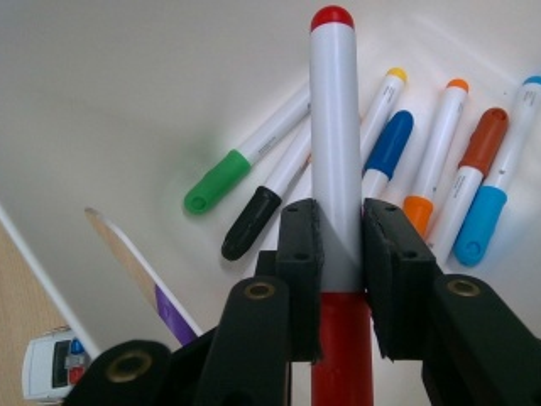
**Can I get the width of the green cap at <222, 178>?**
0.016 m

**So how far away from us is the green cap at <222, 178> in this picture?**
0.227 m

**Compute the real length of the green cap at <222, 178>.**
0.046 m

